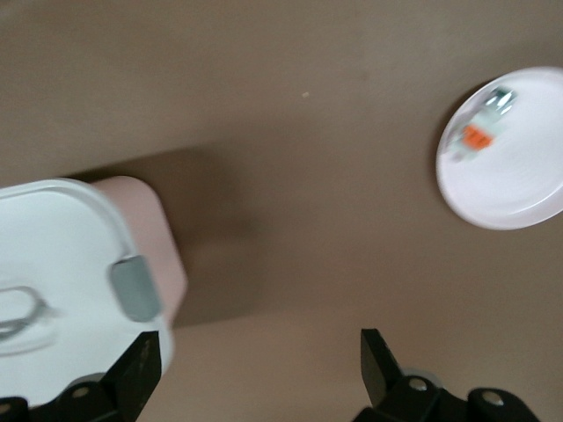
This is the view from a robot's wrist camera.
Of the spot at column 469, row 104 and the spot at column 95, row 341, the spot at column 95, row 341 is higher.
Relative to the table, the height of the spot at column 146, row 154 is 0.0 centimeters.
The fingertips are 29.2 centimeters off the table.
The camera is 42.8 centimeters above the table.
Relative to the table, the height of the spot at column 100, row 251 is 15.5 centimeters.
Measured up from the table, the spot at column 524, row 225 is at 1.8 centimeters.
